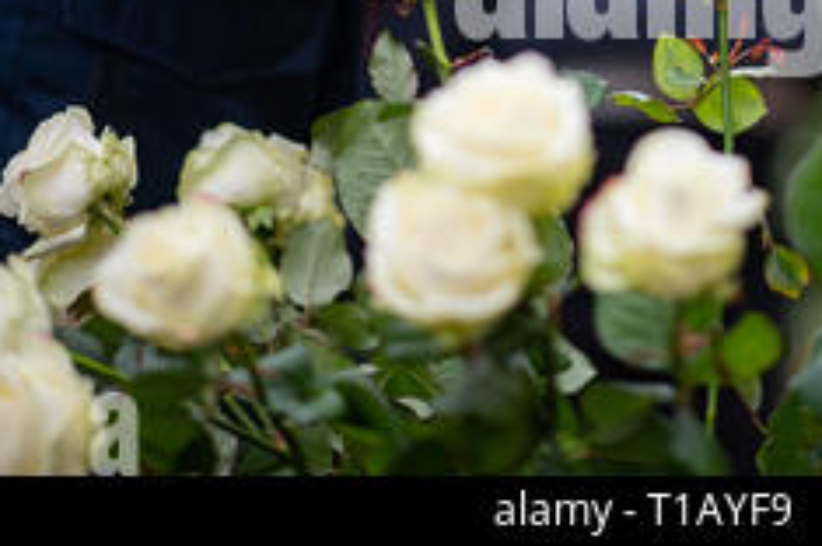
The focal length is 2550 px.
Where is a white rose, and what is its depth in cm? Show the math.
Position in the image: (508, 134)
Edges: (414, 113), (592, 152)
Size in the image = sqrt((592 - 414)**2 + (152 - 113)**2) = 182 px
Actual size ~ 6.3 cm
Distance = focal length * actual size / size in the image = 2550 * 6.3 / 182 = 88.3 cm
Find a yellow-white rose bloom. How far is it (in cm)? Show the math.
Position in the image: (669, 218)
Edges: (585, 278), (746, 166)
Size in the image = sqrt((746 - 585)**2 + (278 - 166)**2) = 196 px
Actual size ~ 6.8 cm
Distance = focal length * actual size / size in the image = 2550 * 6.8 / 196 = 88.5 cm
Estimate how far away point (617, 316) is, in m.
0.943
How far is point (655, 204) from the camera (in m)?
0.886
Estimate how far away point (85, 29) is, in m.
1.413
